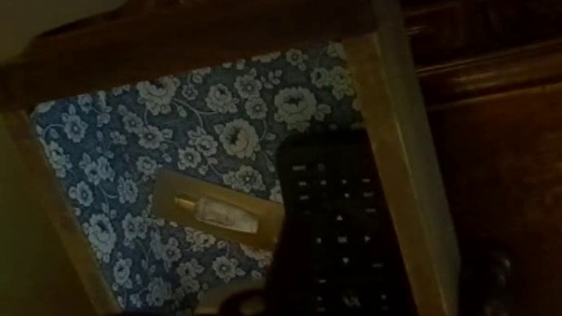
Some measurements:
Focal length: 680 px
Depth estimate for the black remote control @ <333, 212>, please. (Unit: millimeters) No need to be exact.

332 millimeters

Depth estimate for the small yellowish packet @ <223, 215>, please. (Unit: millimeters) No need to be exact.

377 millimeters

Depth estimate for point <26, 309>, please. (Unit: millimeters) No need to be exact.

580 millimeters

